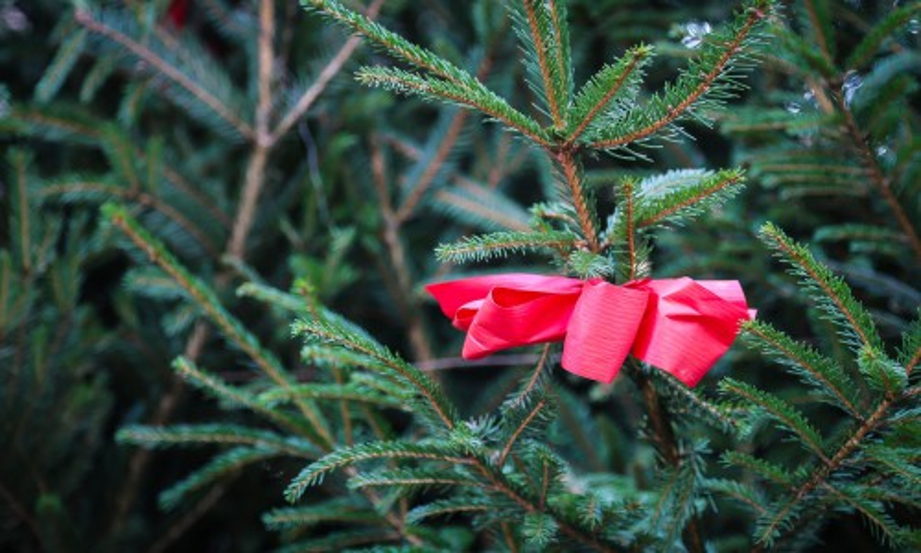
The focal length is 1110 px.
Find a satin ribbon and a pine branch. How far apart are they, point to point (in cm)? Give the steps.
Satin ribbon: pixel (599, 321), depth ≈ 51.3 cm
Pine branch: pixel (214, 312), depth ≈ 67.8 cm
Difference in the image plane ≈ 21.5 cm
Depth difference = 67.8 − 51.3 = 16.5 cm
Straight-line distance = √(difference in the image plane² + depth difference²) = √(21.5² + 16.5²) = 27.1 cm
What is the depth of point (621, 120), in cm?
52.7
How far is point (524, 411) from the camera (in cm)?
55.7
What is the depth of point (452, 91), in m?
0.515
